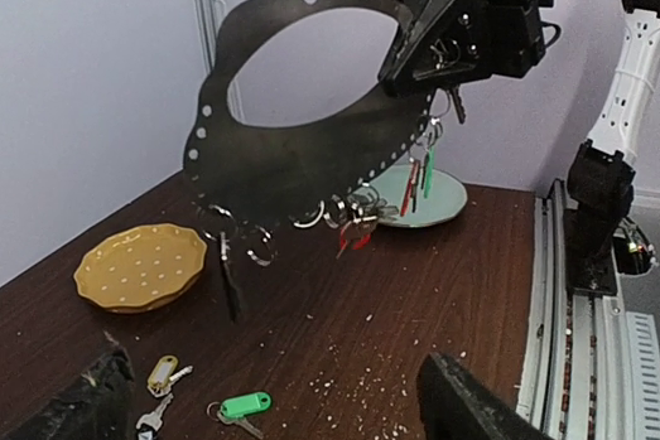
According to the wrist camera, the silver key at pixel x=241, y=422 sits relative to the claw's center line at 27.6 centimetres down.
Measured sideways from the fingers, the position of the silver key at pixel x=241, y=422 is 3.2 centimetres to the left.
From the lens, the silver key at pixel x=241, y=422 is about 34.1 centimetres away.
